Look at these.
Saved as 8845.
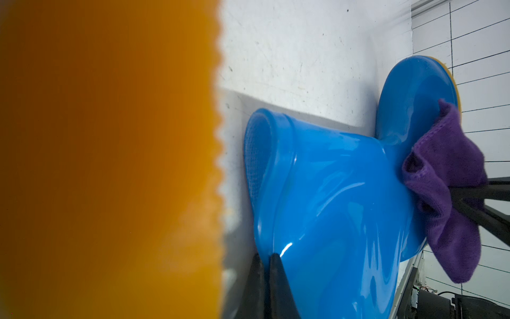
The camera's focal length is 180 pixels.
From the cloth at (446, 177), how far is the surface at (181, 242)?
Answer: approximately 25.5cm
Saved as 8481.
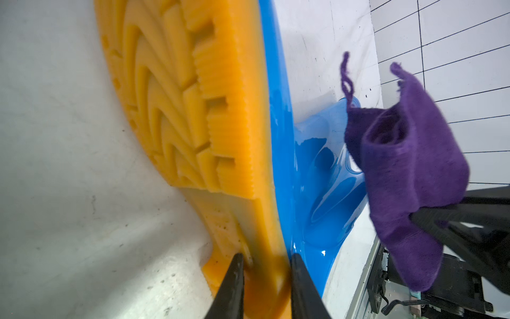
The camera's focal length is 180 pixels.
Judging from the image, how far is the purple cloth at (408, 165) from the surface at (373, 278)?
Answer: approximately 35.8cm
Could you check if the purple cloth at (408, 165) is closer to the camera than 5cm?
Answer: nope
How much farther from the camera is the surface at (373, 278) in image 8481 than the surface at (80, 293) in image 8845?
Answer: 31.0cm
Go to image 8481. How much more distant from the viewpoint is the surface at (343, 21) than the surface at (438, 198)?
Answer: approximately 18.4cm
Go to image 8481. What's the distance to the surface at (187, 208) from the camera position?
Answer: approximately 11.5cm
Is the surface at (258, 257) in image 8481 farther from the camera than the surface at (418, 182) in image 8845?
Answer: nope
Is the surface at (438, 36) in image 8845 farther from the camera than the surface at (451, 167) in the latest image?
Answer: yep
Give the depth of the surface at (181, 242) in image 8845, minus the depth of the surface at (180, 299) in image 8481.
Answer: -3.8cm
